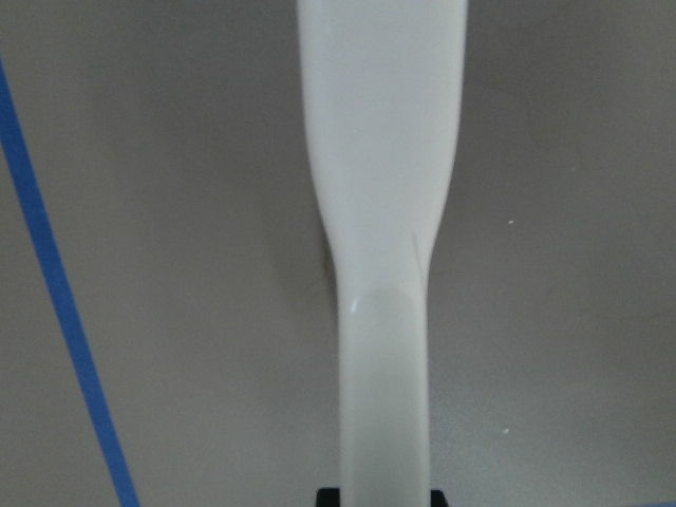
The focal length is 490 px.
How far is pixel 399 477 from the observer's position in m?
0.129

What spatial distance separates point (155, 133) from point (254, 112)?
1.60 inches

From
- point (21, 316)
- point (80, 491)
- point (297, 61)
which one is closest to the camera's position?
point (297, 61)

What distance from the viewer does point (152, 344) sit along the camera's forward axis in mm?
223

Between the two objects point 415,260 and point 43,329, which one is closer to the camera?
point 415,260

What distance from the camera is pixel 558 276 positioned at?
0.211 metres

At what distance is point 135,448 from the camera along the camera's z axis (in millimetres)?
240

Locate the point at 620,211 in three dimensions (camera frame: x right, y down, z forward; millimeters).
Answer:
(117, -17, 203)

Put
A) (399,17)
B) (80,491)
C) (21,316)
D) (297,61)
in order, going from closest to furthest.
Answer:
(399,17) → (297,61) → (21,316) → (80,491)

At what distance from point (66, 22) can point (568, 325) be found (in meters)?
0.241

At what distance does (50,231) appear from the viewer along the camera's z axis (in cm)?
20.8

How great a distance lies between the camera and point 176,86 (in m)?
0.191

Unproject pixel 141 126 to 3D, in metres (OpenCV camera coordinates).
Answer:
(-0.079, -0.050, 0.195)

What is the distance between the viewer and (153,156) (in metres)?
0.198

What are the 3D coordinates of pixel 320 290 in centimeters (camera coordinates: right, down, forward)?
(-0.8, 1.7, 21.5)

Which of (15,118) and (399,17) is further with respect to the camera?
(15,118)

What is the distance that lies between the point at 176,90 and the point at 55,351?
0.434 ft

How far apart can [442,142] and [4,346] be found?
214 mm

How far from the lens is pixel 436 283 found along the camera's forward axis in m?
0.213

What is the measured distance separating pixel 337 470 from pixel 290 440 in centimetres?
2.9

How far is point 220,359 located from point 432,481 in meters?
0.122

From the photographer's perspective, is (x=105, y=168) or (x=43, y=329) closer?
(x=105, y=168)

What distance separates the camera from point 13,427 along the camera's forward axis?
237mm
